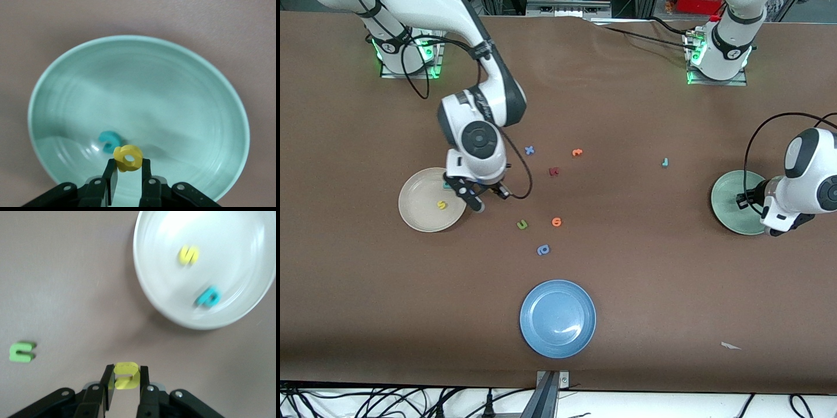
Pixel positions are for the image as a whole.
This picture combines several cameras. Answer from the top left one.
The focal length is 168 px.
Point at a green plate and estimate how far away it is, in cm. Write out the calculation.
Location: (207, 86)
Edges: (29, 103), (249, 125)
Apparent size = sqrt((249 - 29)**2 + (125 - 103)**2) = 221 px
Real size ~ 18.3 cm
Depth = focal length * real size / apparent size = 168 * 18.3 / 221 = 13.9 cm
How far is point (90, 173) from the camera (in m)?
0.195
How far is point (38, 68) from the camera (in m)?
0.159
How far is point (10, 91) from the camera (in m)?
0.175
